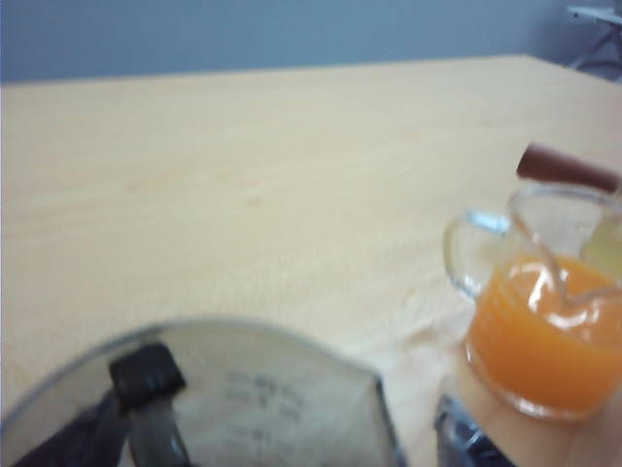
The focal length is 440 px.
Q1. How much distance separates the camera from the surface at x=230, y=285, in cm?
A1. The depth is 18.2 cm.

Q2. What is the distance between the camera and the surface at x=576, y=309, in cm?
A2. Somewhere near 12.9 cm.

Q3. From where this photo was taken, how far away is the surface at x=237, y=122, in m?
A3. 0.332 m from the camera.

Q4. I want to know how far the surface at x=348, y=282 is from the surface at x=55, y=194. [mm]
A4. I'd say 153 mm.

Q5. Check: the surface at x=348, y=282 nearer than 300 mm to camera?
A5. Yes

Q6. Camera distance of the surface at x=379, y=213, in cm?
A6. Approximately 24.5 cm.

